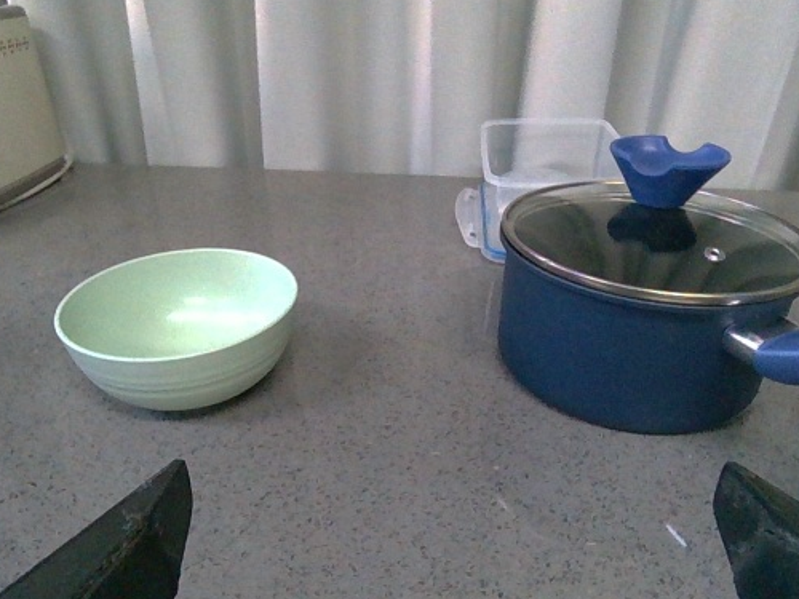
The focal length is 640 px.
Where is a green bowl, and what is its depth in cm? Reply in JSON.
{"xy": [181, 328], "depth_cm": 42.4}
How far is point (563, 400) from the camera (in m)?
0.361
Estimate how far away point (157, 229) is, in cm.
61.2
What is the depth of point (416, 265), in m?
0.541
